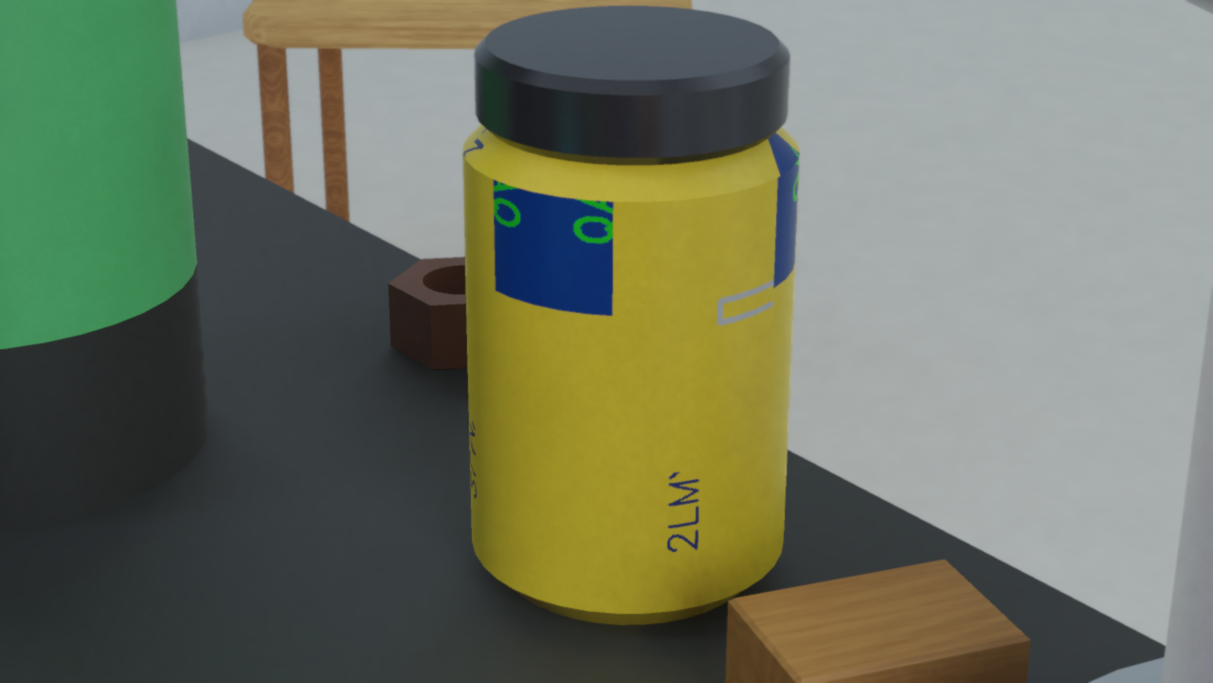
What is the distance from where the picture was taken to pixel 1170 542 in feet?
6.42

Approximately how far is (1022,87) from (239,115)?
1.30 metres

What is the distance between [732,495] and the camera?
0.38m

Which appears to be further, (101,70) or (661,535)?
(101,70)

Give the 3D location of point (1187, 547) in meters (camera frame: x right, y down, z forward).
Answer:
(0.070, 0.025, 0.245)

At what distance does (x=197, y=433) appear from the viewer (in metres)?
0.45

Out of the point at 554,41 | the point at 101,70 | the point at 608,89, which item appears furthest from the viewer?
the point at 101,70

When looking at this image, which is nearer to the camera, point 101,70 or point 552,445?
point 552,445

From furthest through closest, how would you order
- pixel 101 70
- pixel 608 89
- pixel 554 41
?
pixel 101 70 → pixel 554 41 → pixel 608 89

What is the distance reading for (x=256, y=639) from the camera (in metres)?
0.38

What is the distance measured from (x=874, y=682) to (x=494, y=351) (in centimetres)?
9.4

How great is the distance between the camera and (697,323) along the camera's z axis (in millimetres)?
357

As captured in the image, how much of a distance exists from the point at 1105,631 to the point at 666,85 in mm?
135

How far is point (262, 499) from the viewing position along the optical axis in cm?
43.2

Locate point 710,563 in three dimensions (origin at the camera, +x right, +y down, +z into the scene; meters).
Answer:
(0.019, 0.041, 0.378)

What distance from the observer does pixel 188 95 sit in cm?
335.5

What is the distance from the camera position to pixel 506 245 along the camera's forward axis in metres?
0.36

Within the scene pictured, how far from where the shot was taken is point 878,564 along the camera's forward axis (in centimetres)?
40.7

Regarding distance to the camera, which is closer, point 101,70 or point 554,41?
point 554,41

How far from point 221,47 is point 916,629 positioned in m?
3.43

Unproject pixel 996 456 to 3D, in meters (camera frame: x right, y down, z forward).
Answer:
(0.407, 0.120, 2.125)

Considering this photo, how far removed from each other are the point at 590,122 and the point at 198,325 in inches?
5.56
